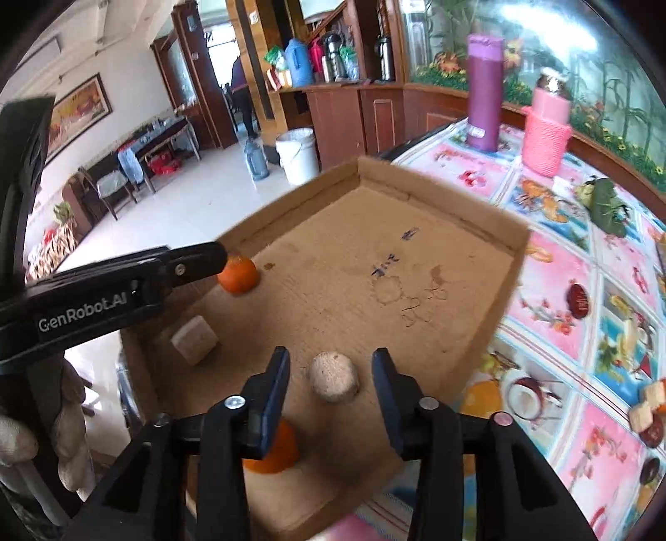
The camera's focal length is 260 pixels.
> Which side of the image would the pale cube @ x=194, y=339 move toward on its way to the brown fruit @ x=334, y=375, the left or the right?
right
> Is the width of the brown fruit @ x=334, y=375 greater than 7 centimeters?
no
